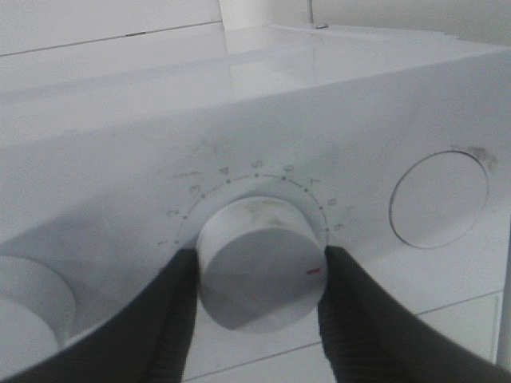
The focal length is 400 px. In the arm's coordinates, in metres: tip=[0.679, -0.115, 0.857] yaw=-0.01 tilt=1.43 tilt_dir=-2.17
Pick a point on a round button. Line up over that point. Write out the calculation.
Round button: at (439, 197)
Where the gripper would land: (256, 279)
Error right in the image ~ -0.011 m, ignoring height (the point only appears right of the landing spot because of the viewpoint)
Error up in the image ~ -0.004 m
Image right, in the arm's axes = (cos(yaw), sin(yaw)) = (cos(-0.01), sin(-0.01)) = (1.000, -0.010)
Image up, in the arm's axes = (-sin(yaw), cos(yaw)) = (0.010, 1.000)
Move = error right * image right + error up * image up = -0.011 * (1.000, -0.010) + (-0.004) * (0.010, 1.000) = (-0.011, -0.004) m
Goal = tip + move = (0.679, -0.115) + (-0.011, -0.004) = (0.668, -0.119) m
Length of the move = sqrt((-0.011)**2 + (-0.004)**2) = 0.012 m
Lined up to begin with (within 0.02 m)? 0.012 < 0.02, so yes
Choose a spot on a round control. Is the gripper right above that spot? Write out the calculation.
Round control: at (263, 262)
Where the gripper would land: (256, 279)
Error right in the image ~ -0.004 m
Error up in the image ~ 0.014 m
Image right, in the arm's axes = (cos(yaw), sin(yaw)) = (cos(-0.01), sin(-0.01)) = (1.000, -0.010)
Image up, in the arm's axes = (-sin(yaw), cos(yaw)) = (0.010, 1.000)
Move = error right * image right + error up * image up = -0.004 * (1.000, -0.010) + 0.014 * (0.010, 1.000) = (-0.004, 0.014) m
Goal = tip + move = (0.679, -0.115) + (-0.004, 0.014) = (0.675, -0.101) m
Length of the move = sqrt((-0.004)**2 + 0.014**2) = 0.015 m
Lined up (within 0.02 m)? 0.015 < 0.02, so yes
